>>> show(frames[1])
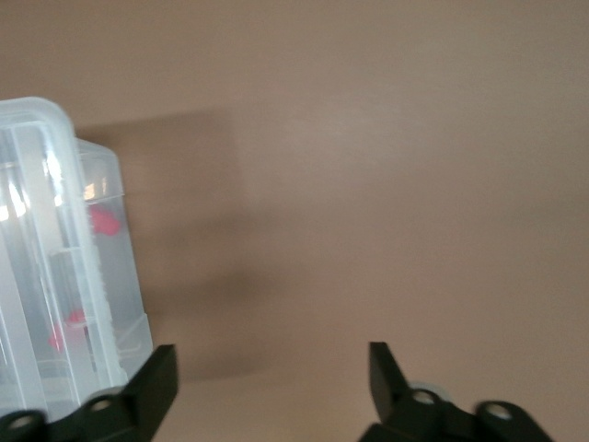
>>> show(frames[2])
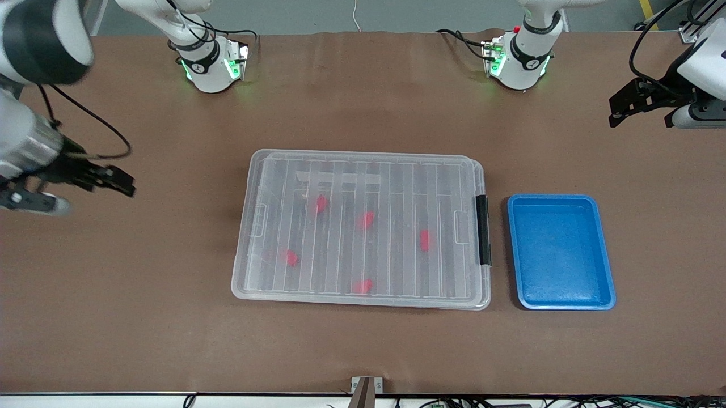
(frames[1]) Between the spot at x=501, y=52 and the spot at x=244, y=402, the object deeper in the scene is the spot at x=244, y=402.
